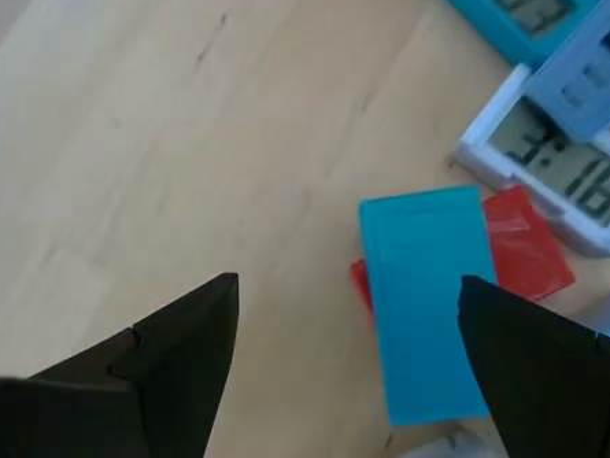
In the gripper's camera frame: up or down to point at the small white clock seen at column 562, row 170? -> up
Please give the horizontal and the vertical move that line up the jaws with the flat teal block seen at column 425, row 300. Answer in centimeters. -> right: 2.3 centimetres, down: 0.8 centimetres
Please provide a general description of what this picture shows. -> The picture shows a robotic gripper above a light wooden surface on which several coloured objects, including blue, red and white items, lie close together.
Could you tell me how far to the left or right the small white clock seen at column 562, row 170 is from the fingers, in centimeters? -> right: 7.3 centimetres
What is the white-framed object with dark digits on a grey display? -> It appears to be a small digital clock or timer.
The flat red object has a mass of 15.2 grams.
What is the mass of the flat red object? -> The mass of the flat red object is 15.2 grams.
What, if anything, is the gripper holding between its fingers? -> Nothing appears to be held.
